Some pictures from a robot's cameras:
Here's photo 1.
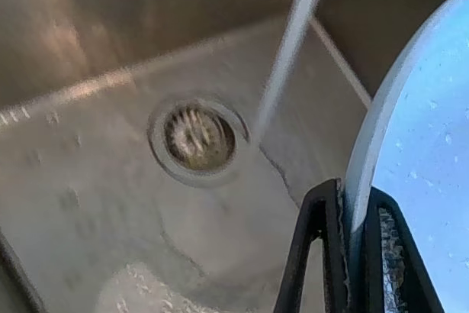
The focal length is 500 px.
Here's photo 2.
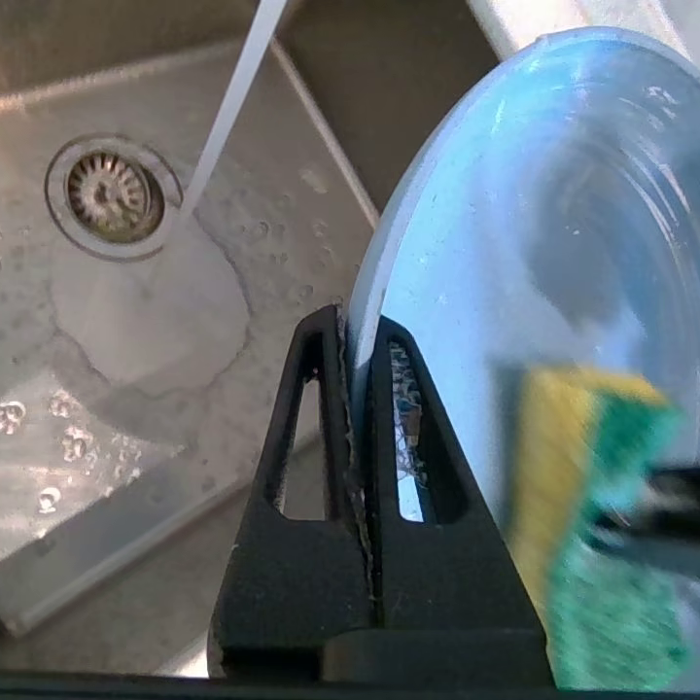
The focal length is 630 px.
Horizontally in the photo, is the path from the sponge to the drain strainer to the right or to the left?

Left

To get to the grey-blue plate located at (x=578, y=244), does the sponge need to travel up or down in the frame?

Up

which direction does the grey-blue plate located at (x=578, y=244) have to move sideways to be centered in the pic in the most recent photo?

Left

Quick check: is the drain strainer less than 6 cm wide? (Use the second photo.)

No

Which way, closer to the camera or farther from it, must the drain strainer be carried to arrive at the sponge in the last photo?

Closer

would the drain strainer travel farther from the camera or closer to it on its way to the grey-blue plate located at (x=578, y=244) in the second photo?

Closer

